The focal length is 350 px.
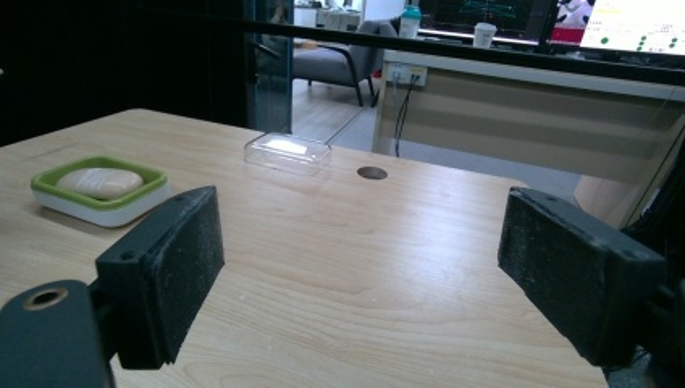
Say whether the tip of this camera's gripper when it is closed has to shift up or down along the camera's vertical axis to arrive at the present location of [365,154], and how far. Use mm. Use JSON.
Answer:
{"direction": "up", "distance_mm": 74}

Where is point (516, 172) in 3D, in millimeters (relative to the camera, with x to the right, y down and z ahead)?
(714, -88, 1434)

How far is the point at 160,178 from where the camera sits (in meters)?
0.420

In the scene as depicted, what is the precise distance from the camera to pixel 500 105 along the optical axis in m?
1.329

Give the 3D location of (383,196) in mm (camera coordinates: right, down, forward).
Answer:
(57, 4, 483)

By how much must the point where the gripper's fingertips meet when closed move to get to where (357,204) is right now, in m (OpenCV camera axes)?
(0.012, 0.008, 0.348)

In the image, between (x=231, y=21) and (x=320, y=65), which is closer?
(x=231, y=21)

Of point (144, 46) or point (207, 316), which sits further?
point (144, 46)

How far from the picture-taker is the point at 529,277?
0.089m

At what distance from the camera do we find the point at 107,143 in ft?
1.946

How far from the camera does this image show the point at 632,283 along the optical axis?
0.214 ft

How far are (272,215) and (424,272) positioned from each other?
7.39 inches

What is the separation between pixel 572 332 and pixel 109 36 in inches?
53.39

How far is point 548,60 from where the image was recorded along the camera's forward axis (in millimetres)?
980

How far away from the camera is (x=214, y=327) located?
276mm

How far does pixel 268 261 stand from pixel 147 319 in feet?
0.958

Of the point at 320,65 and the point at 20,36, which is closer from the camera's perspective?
the point at 20,36

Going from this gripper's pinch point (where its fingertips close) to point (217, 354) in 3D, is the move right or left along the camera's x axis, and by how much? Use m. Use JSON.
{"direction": "left", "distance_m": 0.100}

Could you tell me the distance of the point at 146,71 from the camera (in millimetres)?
1191

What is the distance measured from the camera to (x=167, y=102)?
1.307 m

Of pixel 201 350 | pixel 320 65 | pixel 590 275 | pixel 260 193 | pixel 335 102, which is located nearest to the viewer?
pixel 590 275

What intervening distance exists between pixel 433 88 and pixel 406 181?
961 millimetres

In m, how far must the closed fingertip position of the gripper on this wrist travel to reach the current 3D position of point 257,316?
0.215

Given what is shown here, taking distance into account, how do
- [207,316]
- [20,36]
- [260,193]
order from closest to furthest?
[207,316]
[260,193]
[20,36]

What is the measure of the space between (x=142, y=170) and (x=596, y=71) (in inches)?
44.00

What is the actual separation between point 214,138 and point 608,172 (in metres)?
1.438

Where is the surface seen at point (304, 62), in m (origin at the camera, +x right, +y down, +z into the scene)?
(-0.272, -0.957, 2.555)
